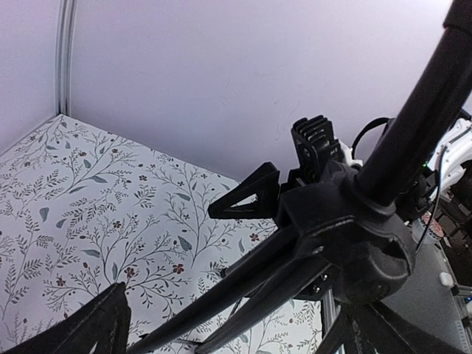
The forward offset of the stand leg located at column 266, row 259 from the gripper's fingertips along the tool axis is 0.5in.
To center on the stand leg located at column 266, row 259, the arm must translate right.
